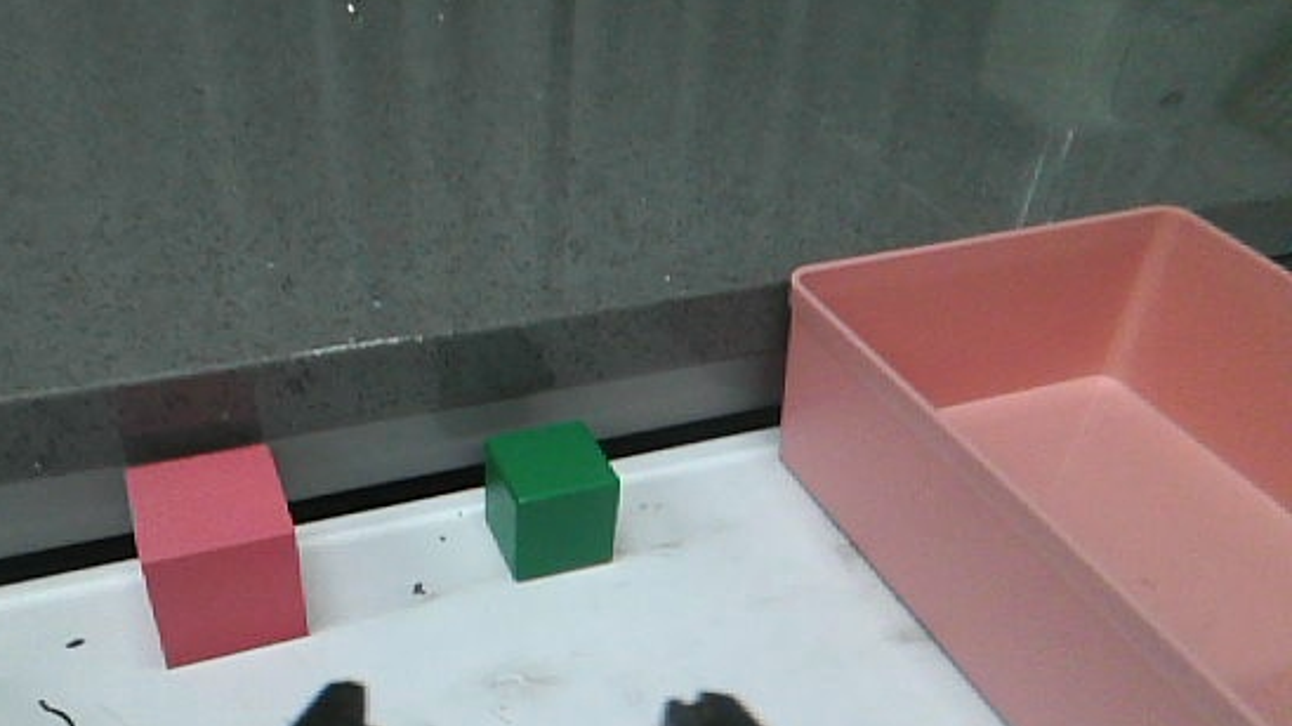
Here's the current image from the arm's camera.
> The camera is staying still. Which way should the red block located at (x=215, y=531) move so it's centred from side to side in the photo?
right
> Is the red block located at (x=215, y=531) broader than 1in? Return a boolean.
true
